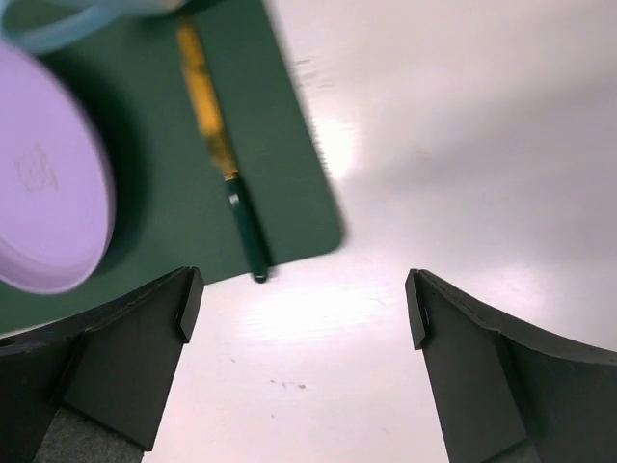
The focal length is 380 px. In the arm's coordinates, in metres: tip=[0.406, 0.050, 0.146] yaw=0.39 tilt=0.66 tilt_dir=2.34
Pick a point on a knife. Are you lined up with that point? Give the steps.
Knife: at (227, 169)
Where the gripper would land if lowered straight down: (360, 211)
Offset right in the picture ~ -0.097 m
Offset up in the picture ~ 0.027 m
Picture right, in the arm's axes = (cos(yaw), sin(yaw)) = (cos(0.39), sin(0.39)) = (0.925, 0.380)
Picture up, in the arm's axes = (-sin(yaw), cos(yaw)) = (-0.380, 0.925)
Move = offset right * picture right + offset up * picture up = -0.097 * (0.925, 0.380) + 0.027 * (-0.380, 0.925) = (-0.100, -0.012) m
New position = tip + move = (0.406, 0.050) + (-0.100, -0.012) = (0.306, 0.038) m
Distance to move = sqrt((-0.100)**2 + (-0.012)**2) = 0.101 m
Lined up (within 0.02 m)? 0.101 >= 0.02, so no
